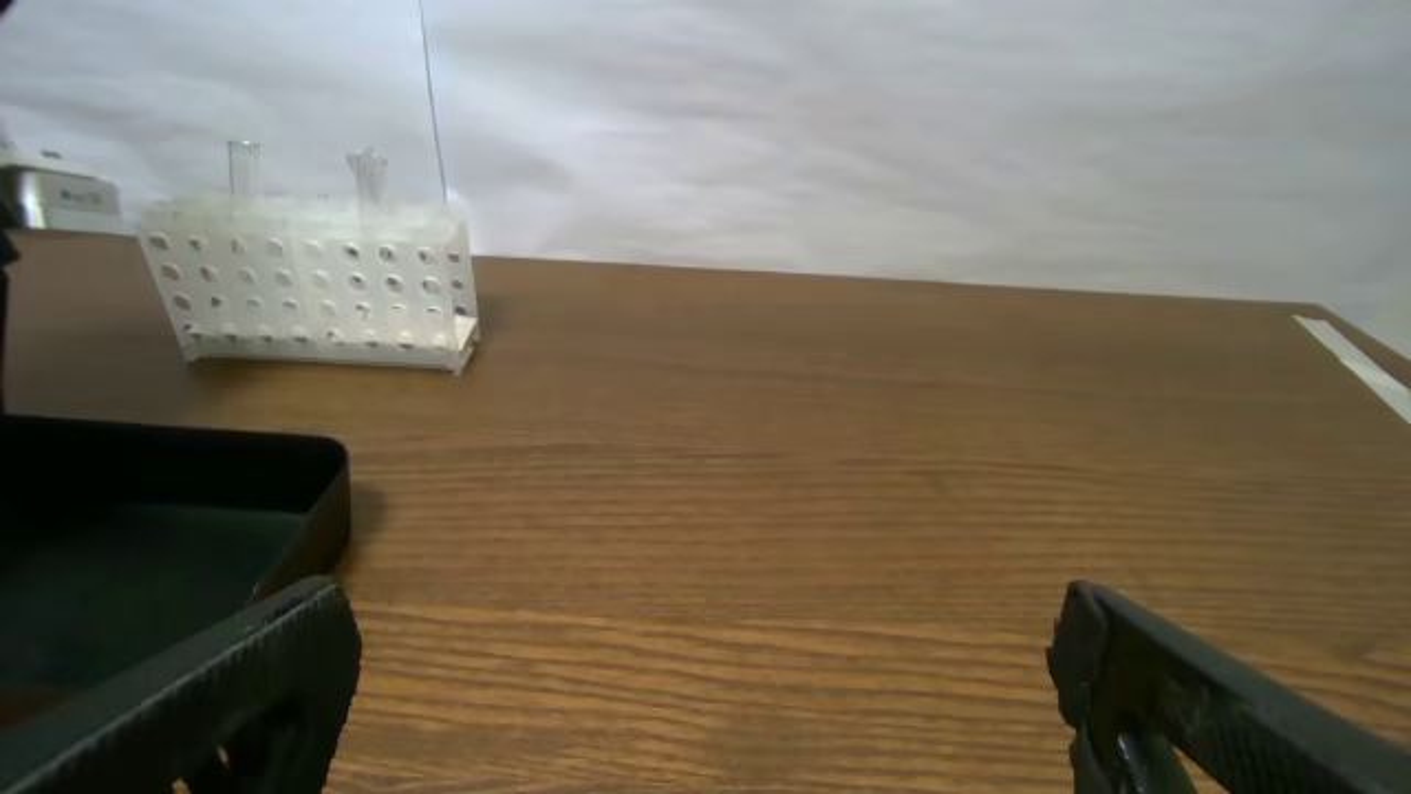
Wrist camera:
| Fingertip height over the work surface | 168 mm |
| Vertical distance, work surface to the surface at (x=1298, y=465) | 0 mm |
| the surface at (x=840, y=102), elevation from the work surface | 143 mm |
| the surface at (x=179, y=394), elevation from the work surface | 0 mm |
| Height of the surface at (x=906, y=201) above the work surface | 69 mm |
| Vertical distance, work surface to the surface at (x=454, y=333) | 27 mm |
